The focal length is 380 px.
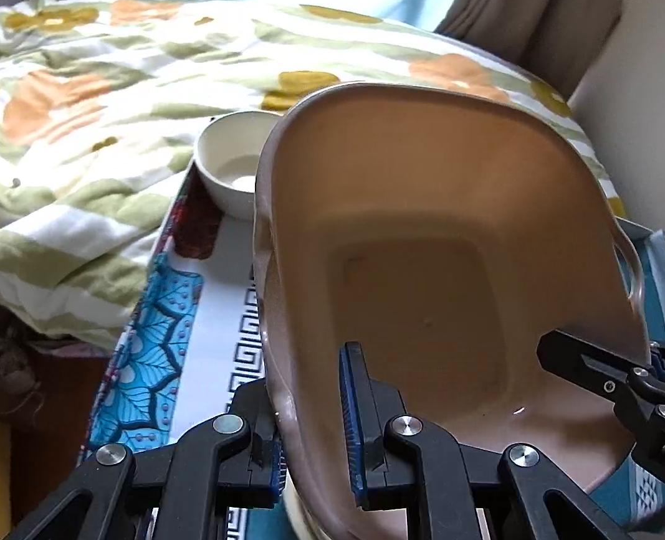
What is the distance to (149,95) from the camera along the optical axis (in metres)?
0.648

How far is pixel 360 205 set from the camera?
5.75 inches

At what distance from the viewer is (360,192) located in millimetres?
143

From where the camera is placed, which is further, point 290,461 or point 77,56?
point 77,56

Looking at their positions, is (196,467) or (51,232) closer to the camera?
(196,467)

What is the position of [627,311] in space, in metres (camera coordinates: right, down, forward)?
(0.119, 0.017, 0.119)

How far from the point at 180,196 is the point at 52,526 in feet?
0.930

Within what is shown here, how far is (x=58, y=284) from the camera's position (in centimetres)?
45.9

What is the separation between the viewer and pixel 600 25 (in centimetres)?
82.6

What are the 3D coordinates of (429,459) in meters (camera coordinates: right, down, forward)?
(0.019, 0.037, 0.066)

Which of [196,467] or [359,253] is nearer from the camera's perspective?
[196,467]

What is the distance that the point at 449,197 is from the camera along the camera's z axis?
0.154m

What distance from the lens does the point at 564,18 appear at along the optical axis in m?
0.886

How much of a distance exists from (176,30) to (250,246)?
2.663ft

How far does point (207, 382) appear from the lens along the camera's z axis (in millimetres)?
253

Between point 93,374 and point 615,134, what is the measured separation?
167.7 cm

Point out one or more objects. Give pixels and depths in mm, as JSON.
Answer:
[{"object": "brown dish", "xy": [442, 260], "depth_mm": 164}]

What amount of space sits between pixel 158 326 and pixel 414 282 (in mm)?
198
